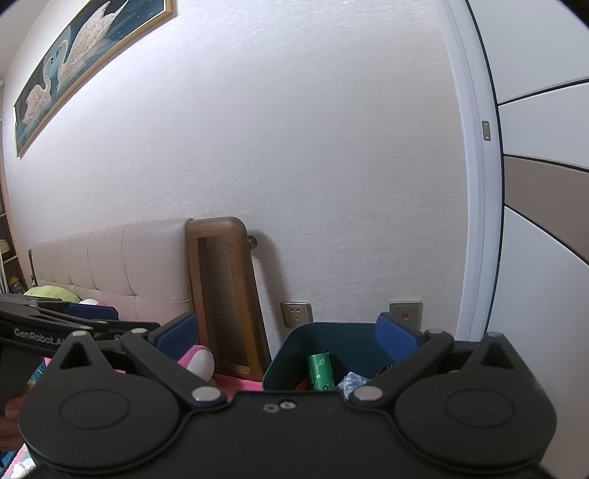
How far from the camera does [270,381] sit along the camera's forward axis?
44.4 cm

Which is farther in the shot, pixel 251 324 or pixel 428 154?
pixel 251 324

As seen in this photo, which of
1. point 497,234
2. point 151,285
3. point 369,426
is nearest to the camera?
point 369,426

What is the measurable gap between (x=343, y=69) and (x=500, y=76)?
0.308 m

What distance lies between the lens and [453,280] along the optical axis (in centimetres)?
54.4

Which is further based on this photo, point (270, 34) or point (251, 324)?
point (251, 324)

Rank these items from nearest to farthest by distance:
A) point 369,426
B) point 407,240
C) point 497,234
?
point 369,426
point 497,234
point 407,240

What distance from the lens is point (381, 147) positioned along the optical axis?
1.618ft

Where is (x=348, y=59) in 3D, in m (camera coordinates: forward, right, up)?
(0.447, 0.107, 0.384)

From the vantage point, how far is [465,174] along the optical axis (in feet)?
1.478

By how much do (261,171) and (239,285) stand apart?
0.876ft

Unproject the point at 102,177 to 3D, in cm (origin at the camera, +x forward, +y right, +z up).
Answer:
(79.4, -70.0, 26.8)

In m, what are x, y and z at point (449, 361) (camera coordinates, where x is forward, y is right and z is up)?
(0.078, 0.053, -0.038)

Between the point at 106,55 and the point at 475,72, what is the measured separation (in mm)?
1140

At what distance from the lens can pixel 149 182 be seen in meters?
0.721

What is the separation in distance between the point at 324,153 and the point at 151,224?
1.651ft

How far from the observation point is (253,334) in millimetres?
667

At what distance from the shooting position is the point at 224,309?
72.5 centimetres

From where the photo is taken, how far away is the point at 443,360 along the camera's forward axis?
0.076 m

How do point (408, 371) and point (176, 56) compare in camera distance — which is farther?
point (176, 56)

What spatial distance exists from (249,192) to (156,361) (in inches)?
23.12

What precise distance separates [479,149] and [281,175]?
1.355 feet

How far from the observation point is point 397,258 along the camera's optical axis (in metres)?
0.572
